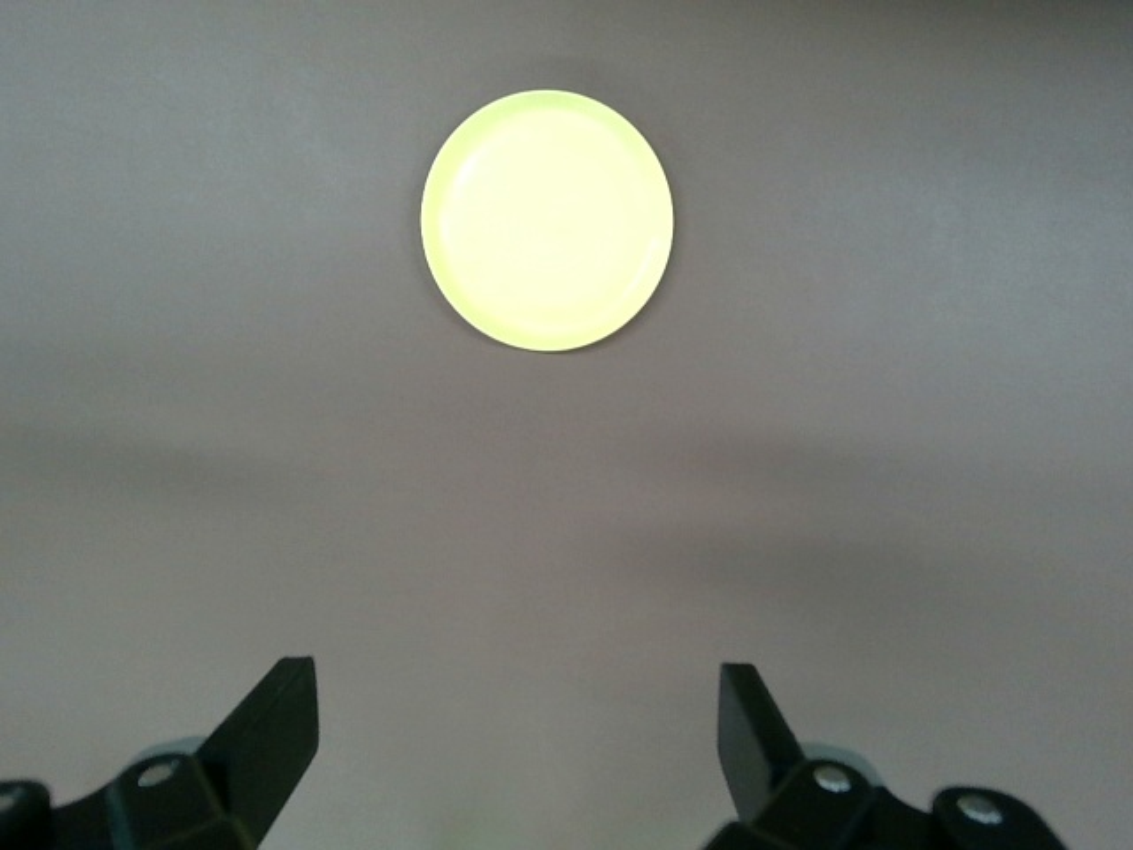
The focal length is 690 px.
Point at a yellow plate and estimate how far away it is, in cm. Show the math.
Location: (549, 202)
Opposite edges: (547, 91), (547, 349)
Apparent size = 349 − 91 = 258 px
Actual size ≈ 18.6 cm
Distance from the camera = focal length × actual size ÷ apparent size = 690 × 18.6 ÷ 258 = 49.7 cm
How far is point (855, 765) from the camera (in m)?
0.619
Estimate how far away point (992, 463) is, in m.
0.563
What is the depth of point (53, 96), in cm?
50.1
